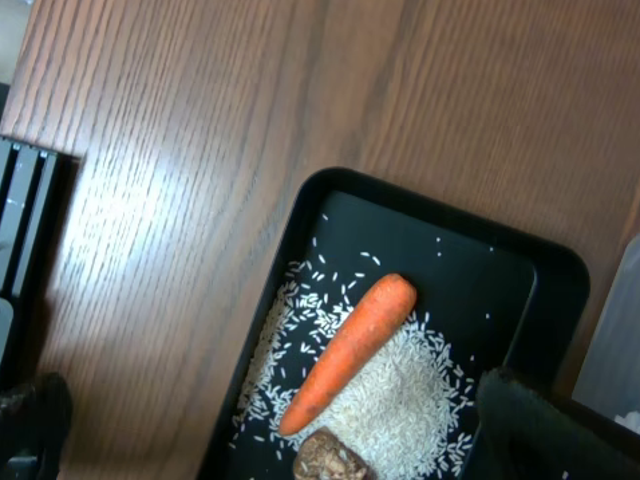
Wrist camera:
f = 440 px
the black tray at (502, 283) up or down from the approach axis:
down
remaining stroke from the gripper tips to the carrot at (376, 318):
16 cm
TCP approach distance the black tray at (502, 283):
18 cm
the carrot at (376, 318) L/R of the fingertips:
right
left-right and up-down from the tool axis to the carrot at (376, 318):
right by 7 cm, down by 9 cm
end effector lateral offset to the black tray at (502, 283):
right by 16 cm
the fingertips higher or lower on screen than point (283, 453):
higher
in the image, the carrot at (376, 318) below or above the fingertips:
above
